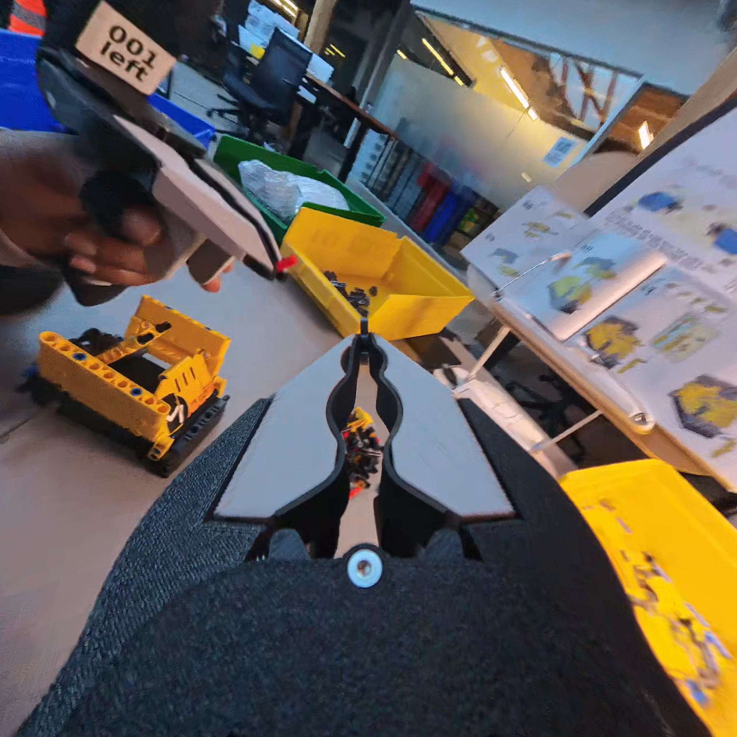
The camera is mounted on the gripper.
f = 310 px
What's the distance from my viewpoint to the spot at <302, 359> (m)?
0.377
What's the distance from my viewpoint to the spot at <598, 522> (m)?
0.425
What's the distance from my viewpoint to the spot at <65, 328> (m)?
0.257
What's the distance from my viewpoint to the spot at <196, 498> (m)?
0.066
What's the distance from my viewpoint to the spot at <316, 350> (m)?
0.402
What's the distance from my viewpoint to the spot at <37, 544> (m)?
0.165
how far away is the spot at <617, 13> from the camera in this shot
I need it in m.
2.941
